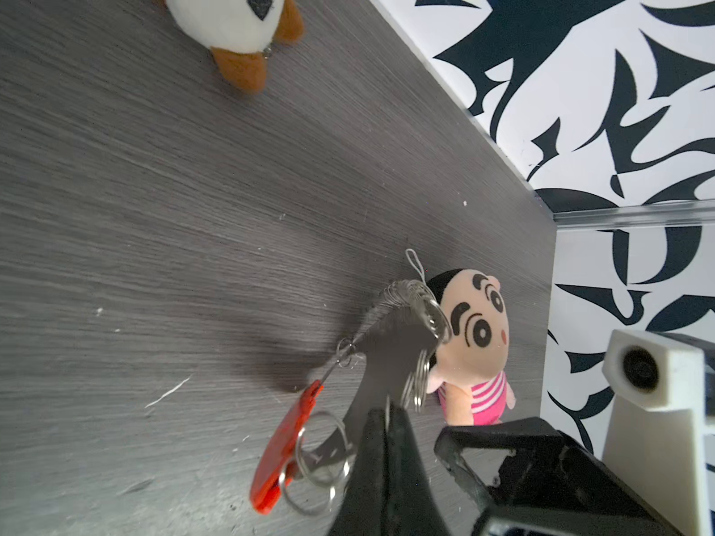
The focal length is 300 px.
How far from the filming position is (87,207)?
0.542 feet

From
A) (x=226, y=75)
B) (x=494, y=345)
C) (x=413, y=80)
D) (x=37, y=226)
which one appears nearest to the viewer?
(x=37, y=226)

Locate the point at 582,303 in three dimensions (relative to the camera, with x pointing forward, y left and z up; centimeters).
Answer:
(64.0, -51.4, -7.4)

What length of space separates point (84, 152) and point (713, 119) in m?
0.646

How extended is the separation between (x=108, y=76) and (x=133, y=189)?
55mm

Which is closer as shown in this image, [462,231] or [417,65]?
[417,65]

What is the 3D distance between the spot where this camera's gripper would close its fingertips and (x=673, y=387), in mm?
140

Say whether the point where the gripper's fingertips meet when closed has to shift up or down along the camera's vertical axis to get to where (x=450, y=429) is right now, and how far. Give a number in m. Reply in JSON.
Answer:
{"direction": "down", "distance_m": 0.036}

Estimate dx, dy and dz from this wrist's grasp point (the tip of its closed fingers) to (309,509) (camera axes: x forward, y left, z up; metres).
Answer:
(0.160, 0.046, -0.136)

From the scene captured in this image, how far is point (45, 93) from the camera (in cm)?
15.4

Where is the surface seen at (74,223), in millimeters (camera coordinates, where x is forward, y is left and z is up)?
(163, 140, 21)

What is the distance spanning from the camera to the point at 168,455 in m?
0.193

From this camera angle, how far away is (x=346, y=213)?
0.883 feet

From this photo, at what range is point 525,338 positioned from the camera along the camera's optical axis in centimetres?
54.5

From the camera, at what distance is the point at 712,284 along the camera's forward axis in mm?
492

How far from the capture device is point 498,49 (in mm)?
332

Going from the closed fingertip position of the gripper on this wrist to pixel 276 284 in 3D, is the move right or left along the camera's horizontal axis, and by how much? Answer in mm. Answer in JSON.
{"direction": "left", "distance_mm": 67}

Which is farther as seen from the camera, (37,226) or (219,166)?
(219,166)

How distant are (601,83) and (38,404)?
563mm

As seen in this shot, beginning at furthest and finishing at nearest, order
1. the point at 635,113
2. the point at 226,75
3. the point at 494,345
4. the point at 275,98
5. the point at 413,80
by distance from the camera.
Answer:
the point at 635,113, the point at 413,80, the point at 494,345, the point at 275,98, the point at 226,75

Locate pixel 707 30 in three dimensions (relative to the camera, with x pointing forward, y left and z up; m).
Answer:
(0.256, -0.346, 0.220)

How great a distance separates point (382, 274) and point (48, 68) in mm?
245

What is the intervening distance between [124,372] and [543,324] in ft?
2.226

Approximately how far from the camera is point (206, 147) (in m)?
0.197

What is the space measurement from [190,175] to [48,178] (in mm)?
59

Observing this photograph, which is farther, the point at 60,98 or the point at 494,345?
the point at 494,345

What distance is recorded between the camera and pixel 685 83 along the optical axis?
0.312m
